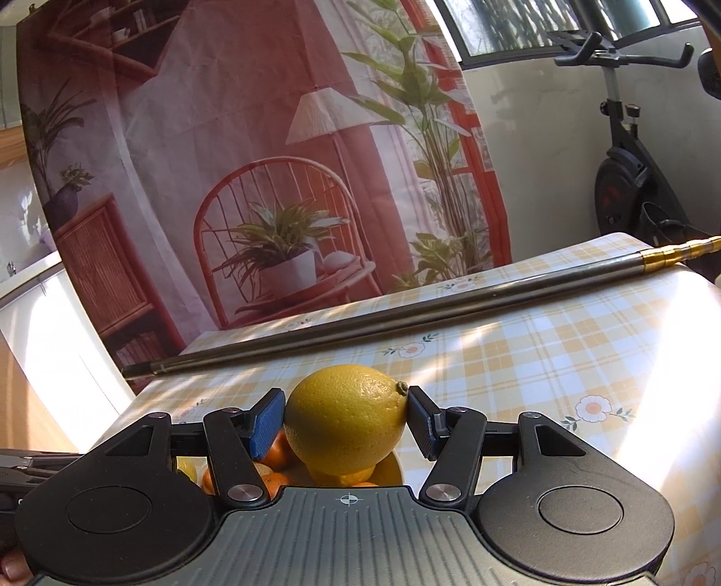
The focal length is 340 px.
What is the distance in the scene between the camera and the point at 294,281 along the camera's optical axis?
819mm

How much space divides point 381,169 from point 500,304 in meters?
0.578

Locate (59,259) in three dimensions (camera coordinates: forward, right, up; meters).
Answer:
(0.973, -1.156, 0.222)

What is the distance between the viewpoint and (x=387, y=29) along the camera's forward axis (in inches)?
27.22

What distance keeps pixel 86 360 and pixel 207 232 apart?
88.0 cm

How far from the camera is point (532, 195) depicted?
1191 millimetres

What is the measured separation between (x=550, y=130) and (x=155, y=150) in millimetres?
1421

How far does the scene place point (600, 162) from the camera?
3.359 ft

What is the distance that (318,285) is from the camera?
0.841 metres

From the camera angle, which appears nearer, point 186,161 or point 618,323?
point 618,323

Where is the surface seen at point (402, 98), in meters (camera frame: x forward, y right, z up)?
(0.772, 0.154, 0.590)

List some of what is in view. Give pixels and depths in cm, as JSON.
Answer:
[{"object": "yellow citrus", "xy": [344, 416], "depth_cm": 12.3}]

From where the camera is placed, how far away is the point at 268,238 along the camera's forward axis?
772 mm

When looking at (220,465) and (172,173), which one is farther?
(172,173)

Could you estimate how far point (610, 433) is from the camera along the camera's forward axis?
0.577ft

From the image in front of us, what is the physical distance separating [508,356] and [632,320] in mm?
152

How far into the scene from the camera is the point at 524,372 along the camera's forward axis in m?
0.277

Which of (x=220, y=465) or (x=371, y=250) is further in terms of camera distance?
(x=371, y=250)
